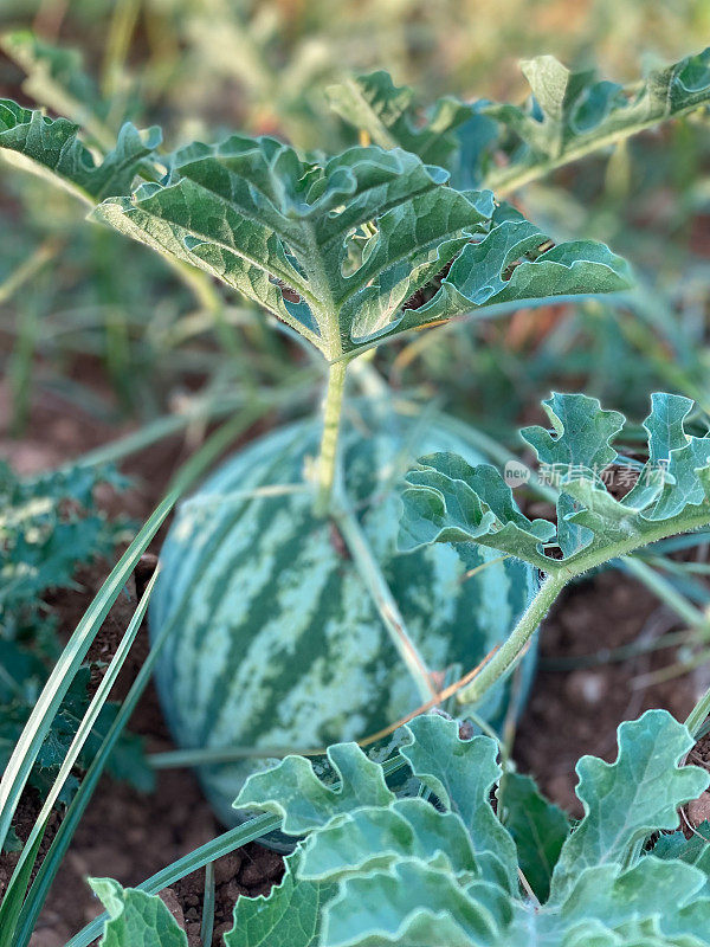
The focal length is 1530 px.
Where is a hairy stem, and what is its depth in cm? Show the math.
Position in the image: (383, 601)
Endpoints: (339, 497), (431, 699)
Size in the image = sqrt((431 - 339)^2 + (699 - 497)^2) = 222 px
Real size: about 8.6 cm
Depth = focal length * real size / size in the image = 1530 * 8.6 / 222 = 59.3 cm
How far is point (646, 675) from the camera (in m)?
0.74
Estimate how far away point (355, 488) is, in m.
0.65
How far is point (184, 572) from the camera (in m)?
0.66
